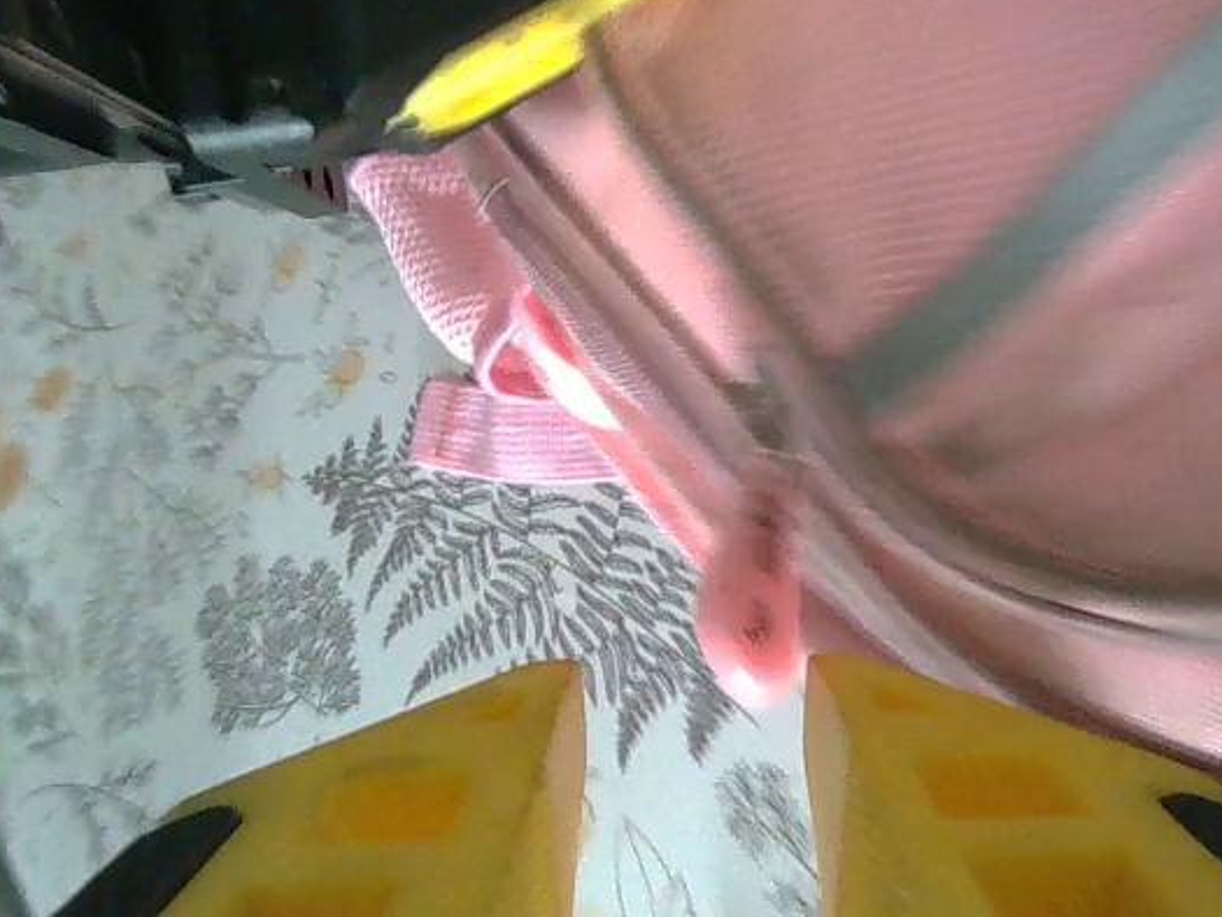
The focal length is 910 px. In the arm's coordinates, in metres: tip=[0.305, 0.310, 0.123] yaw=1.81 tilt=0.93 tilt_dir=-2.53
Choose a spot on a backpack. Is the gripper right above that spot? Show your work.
Backpack: pixel (773, 275)
Where the gripper would land: (930, 721)
Error right in the image ≈ 0.006 m (measured parallel to the ground, though from here the point appears left of the landing spot)
Error up in the image ≈ 0.056 m
Image right, in the arm's axes = (cos(yaw), sin(yaw)) = (cos(1.81), sin(1.81)) = (-0.237, 0.972)
Image up, in the arm's axes = (-sin(yaw), cos(yaw)) = (-0.972, -0.237)
Move = error right × image right + error up × image up = 0.006 × (-0.237, 0.972) + 0.056 × (-0.972, -0.237) = (-0.056, -0.007) m
Target = tip + move = (0.305, 0.310) + (-0.056, -0.007) = (0.249, 0.303) m
Distance to move = √((-0.056)² + (-0.007)²) = 0.056 m
Lined up (within 0.02 m)? 0.056 ≥ 0.02, so no
